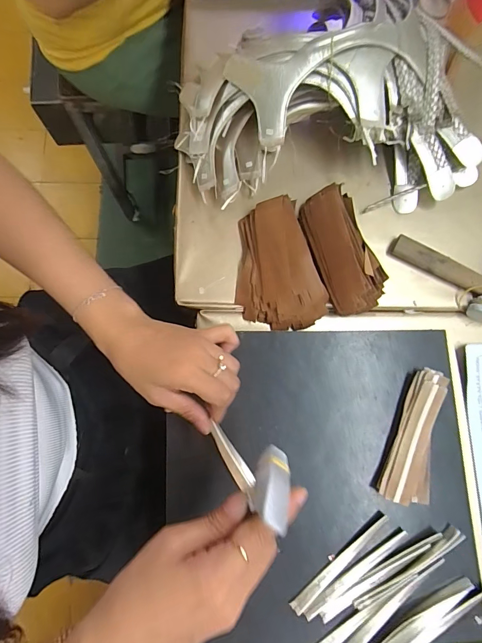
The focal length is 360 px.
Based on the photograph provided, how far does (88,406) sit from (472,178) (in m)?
0.513

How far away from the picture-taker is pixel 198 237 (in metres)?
0.423

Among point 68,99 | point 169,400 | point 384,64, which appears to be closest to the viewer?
point 169,400

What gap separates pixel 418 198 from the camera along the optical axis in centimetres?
43.2

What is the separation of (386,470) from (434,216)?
300mm

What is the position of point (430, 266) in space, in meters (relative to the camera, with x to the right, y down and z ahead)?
(0.219, -0.063, 0.413)

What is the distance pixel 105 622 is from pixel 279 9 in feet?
2.160

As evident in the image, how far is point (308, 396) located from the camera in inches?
14.76

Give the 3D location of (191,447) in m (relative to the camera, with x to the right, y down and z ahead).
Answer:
(-0.051, 0.131, 0.371)

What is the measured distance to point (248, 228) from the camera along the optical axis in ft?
1.351

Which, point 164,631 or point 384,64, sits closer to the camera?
point 164,631

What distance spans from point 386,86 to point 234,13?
0.828 feet

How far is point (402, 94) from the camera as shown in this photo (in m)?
0.373

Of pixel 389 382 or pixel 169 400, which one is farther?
pixel 389 382

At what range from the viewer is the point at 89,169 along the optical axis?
118.1 cm

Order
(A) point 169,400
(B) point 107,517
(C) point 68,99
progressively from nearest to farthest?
(A) point 169,400 < (B) point 107,517 < (C) point 68,99

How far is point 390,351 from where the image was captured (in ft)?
1.273

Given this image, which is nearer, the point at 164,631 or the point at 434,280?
the point at 164,631

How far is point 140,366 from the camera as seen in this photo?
1.011 feet

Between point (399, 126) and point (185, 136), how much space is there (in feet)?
0.780

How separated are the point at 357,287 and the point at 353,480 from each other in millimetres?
198

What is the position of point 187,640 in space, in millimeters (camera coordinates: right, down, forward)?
(-33, 196, 220)

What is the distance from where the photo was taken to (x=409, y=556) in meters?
0.343
